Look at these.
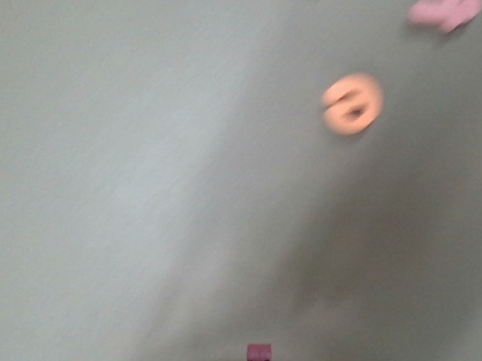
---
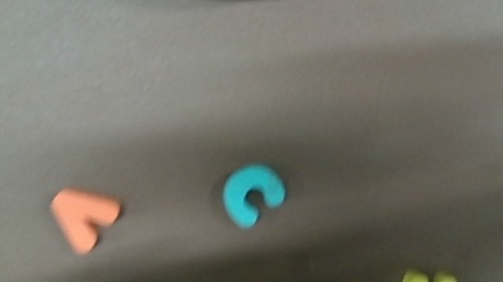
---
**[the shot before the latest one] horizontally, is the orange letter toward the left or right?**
Right.

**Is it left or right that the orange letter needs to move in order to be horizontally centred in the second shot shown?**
Right.

